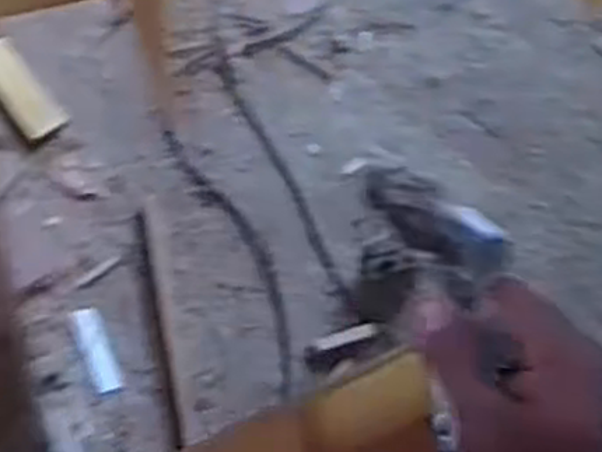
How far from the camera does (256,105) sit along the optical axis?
1894mm

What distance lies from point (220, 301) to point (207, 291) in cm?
2.7

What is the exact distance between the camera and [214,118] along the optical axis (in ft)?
6.161

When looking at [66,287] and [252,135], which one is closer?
[66,287]

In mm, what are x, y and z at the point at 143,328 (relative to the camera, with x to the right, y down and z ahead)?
(-262, 170, 1711)

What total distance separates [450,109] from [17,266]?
2.784 ft

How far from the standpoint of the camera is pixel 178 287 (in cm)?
174.2

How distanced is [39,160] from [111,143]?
132 mm

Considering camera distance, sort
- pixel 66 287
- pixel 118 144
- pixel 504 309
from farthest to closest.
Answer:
pixel 118 144 → pixel 66 287 → pixel 504 309

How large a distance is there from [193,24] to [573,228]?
77.5cm

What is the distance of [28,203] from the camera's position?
1701mm

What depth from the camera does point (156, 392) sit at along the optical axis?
5.495 ft

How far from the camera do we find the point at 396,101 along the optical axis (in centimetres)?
195.1

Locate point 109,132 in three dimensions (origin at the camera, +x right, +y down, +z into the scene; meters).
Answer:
(-0.347, -0.170, 1.862)

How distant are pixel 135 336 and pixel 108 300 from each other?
7.5 centimetres

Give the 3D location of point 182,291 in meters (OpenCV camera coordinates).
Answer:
(-0.200, 0.111, 1.743)

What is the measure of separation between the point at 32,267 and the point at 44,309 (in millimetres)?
71

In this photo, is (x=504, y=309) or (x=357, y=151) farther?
(x=357, y=151)

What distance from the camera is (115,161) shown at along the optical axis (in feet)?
6.070

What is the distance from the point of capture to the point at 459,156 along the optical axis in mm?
1896

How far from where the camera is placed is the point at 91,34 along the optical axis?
6.124 feet

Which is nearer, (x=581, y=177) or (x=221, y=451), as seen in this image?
(x=221, y=451)

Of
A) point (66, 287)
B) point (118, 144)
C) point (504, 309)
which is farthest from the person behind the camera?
point (118, 144)
